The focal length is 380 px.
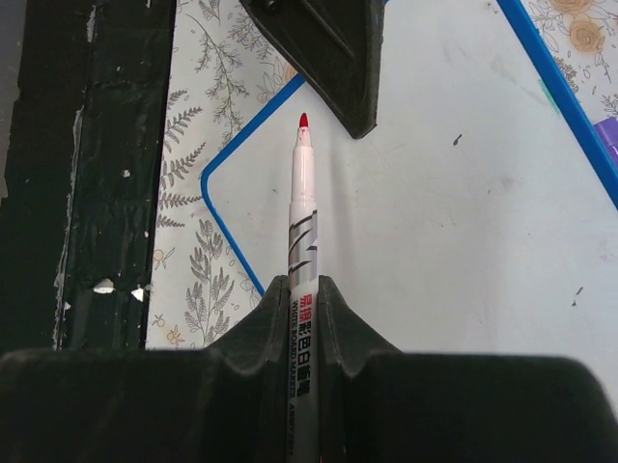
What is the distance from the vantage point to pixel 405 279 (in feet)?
0.64

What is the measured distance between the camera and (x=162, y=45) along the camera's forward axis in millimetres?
314

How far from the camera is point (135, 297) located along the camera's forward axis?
0.29 meters

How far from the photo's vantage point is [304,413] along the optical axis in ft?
0.31

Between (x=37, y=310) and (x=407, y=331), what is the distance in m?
0.28

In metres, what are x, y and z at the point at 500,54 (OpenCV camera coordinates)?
(0.072, -0.068, 0.141)

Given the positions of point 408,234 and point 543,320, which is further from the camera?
point 408,234

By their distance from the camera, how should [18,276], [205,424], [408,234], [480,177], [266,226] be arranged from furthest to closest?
[18,276]
[266,226]
[408,234]
[480,177]
[205,424]

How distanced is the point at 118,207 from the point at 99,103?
8.8 centimetres

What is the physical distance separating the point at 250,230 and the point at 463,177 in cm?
14.4

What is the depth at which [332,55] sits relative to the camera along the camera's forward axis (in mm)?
170

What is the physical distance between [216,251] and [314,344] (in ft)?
0.67

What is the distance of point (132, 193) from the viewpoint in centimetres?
30.2

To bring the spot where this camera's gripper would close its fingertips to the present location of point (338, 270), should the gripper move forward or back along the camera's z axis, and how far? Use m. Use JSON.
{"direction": "forward", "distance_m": 0.071}

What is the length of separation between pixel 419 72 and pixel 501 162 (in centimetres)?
5.1

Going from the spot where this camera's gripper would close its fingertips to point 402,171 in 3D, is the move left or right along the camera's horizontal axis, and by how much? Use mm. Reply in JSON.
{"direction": "right", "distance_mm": 45}

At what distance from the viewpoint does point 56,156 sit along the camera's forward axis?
301mm

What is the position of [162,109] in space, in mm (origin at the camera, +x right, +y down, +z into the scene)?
(-120, -104, 309)

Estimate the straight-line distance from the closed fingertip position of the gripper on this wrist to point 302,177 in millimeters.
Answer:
43

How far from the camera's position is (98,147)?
30.5 centimetres

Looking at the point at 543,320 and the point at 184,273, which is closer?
the point at 543,320

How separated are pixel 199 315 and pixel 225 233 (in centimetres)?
6.9

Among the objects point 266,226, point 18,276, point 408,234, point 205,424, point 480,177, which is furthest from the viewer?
point 18,276

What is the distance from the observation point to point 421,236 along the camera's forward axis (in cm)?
18.3

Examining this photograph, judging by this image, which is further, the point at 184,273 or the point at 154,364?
the point at 184,273

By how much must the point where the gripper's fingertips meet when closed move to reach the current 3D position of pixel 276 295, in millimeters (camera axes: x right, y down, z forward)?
(-9, -1, -34)

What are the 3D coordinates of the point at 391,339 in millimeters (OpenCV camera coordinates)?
(46, 58, 212)
